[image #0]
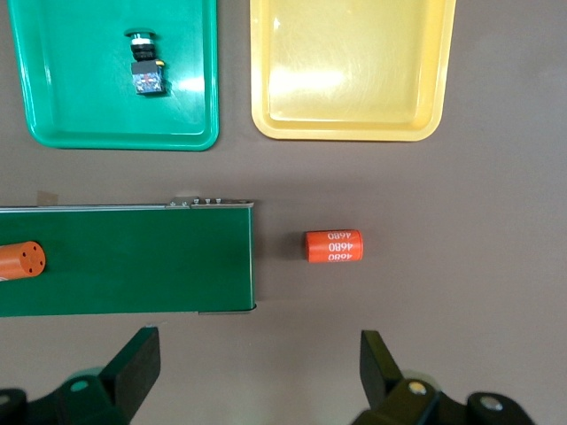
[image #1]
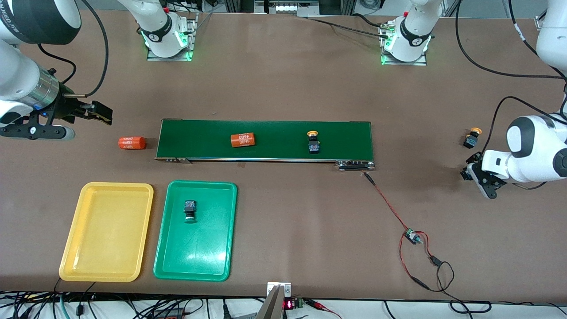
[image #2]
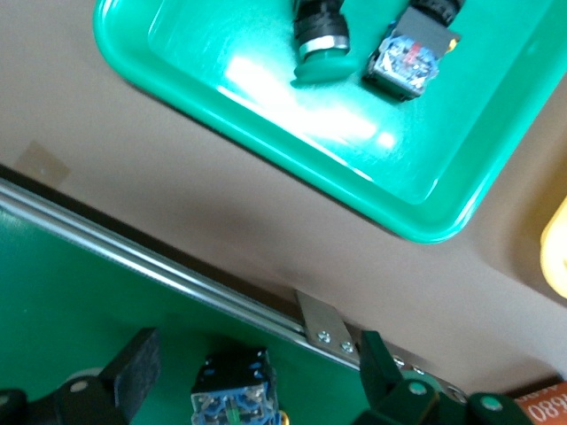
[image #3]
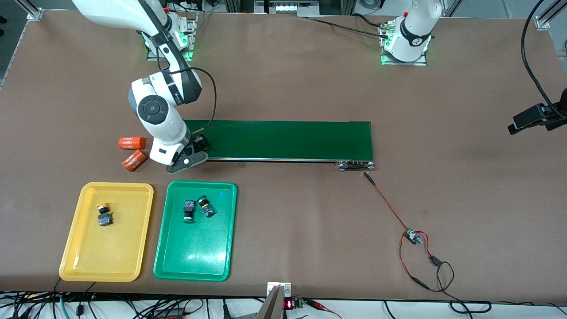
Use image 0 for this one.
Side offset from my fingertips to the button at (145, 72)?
0.167 meters left, more or less.
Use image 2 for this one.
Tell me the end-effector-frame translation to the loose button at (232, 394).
0.013 meters left, 0.019 meters down and 0.015 meters back in the hand's frame.
